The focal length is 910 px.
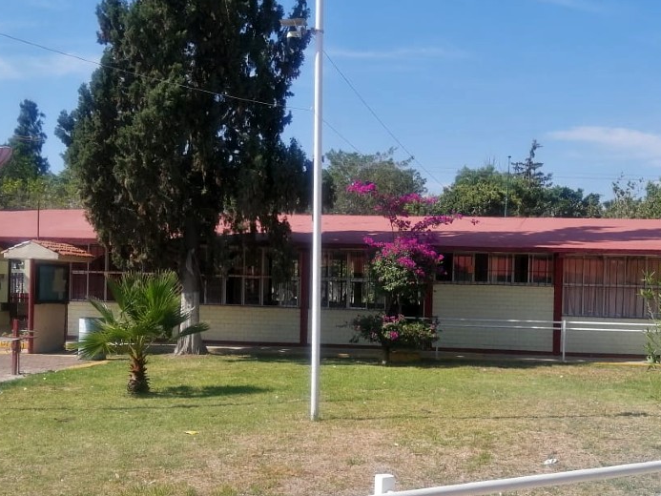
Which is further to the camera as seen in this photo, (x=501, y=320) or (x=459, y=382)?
(x=501, y=320)

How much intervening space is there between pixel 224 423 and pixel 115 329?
9.95 ft

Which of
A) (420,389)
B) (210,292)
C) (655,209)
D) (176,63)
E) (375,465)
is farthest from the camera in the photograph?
(655,209)

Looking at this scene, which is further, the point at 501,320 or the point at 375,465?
the point at 501,320

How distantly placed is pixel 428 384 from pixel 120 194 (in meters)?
8.07

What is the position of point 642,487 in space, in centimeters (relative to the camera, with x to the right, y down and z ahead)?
(270, 208, 769)

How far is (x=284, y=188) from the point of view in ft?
62.5

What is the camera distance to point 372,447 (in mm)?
9725

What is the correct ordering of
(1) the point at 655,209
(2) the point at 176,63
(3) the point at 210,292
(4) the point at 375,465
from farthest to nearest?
(1) the point at 655,209
(3) the point at 210,292
(2) the point at 176,63
(4) the point at 375,465

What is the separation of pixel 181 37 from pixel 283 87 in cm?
243

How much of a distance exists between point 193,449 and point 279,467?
1.21 m

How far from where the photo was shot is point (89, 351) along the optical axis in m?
13.5

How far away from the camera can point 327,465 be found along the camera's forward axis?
886 cm

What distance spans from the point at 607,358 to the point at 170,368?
9892mm

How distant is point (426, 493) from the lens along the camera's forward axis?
3.96 metres

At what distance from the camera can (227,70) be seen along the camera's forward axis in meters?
19.4

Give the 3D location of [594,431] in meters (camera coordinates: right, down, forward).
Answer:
(3.16, 2.20, 10.66)

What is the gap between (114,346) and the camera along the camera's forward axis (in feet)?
45.0

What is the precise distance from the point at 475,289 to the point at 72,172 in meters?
9.45

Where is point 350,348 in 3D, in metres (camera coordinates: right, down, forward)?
(0.49, 2.41, 21.82)

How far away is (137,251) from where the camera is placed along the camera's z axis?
1976 centimetres

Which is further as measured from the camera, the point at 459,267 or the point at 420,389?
the point at 459,267

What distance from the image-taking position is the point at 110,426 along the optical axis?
10971 mm
